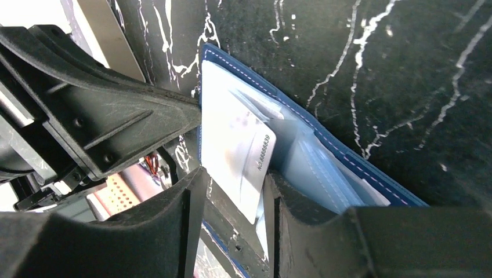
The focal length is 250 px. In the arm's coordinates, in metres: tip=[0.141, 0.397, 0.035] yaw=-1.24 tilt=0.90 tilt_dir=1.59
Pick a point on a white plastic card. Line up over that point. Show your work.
White plastic card: at (238, 137)
Where the gripper would land: (239, 167)
Gap right in the picture ≈ -0.003 m
Gap up in the picture ≈ 0.020 m
Picture right, in the arm's axes = (cos(yaw), sin(yaw)) = (cos(-1.24), sin(-1.24)) = (0.325, -0.946)
Picture up, in the arm's axes = (-sin(yaw), cos(yaw)) = (0.946, 0.325)
Move = gap right × picture right + gap up × picture up = -0.003 × (0.325, -0.946) + 0.020 × (0.946, 0.325) = (0.018, 0.009) m
New position = tip + move = (0.141, 0.397) + (0.018, 0.009) = (0.159, 0.406) m
Length of the move = √(0.018² + 0.009²) = 0.02012 m
Lined up already (within 0.02 m)? 0.02012 ≥ 0.02, so no
